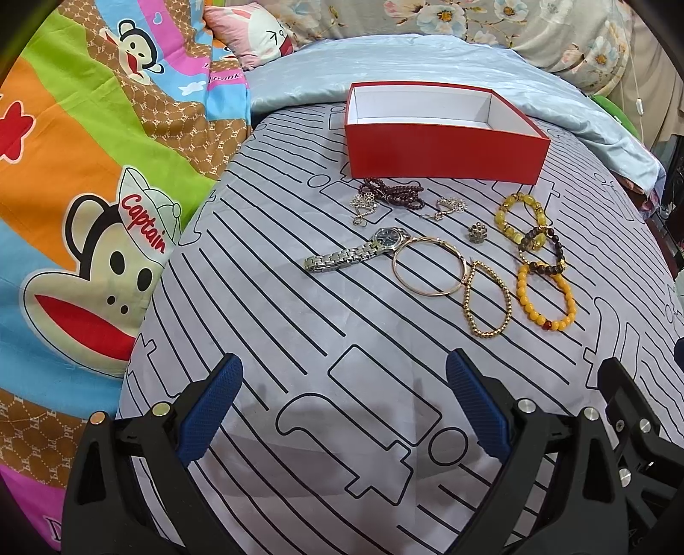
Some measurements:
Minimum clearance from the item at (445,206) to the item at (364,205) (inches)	1.8in
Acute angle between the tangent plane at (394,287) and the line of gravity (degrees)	90 degrees
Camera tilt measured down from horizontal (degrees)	56 degrees
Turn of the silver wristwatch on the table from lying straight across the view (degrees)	17 degrees
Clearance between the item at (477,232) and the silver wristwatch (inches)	2.1in
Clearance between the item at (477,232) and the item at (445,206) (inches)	1.2in
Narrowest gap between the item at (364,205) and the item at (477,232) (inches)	3.6in
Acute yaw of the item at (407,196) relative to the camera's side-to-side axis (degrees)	27 degrees
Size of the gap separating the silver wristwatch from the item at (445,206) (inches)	1.2in
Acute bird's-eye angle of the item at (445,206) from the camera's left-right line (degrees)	24 degrees
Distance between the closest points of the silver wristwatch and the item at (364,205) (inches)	0.8in
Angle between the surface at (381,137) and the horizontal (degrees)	90 degrees
